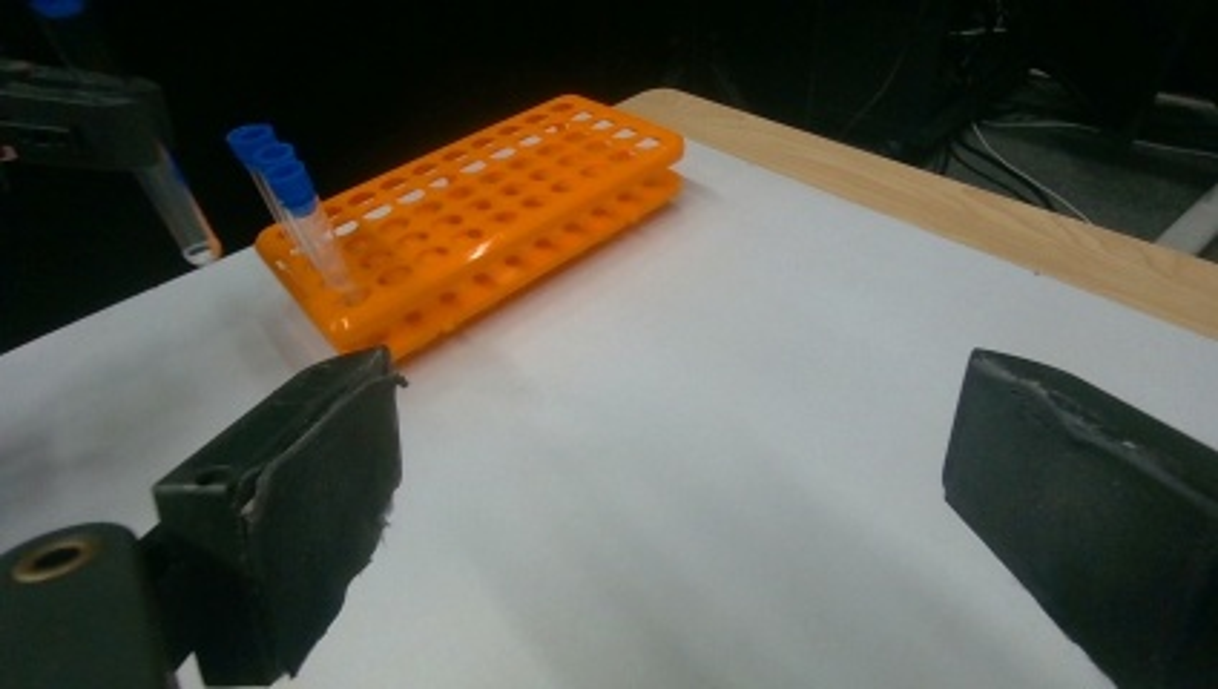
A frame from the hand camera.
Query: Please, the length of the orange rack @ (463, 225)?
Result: approximately 24.0 cm
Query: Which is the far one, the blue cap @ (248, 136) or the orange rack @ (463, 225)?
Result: the orange rack
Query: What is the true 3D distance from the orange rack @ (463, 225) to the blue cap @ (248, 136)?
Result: approximately 10.9 cm
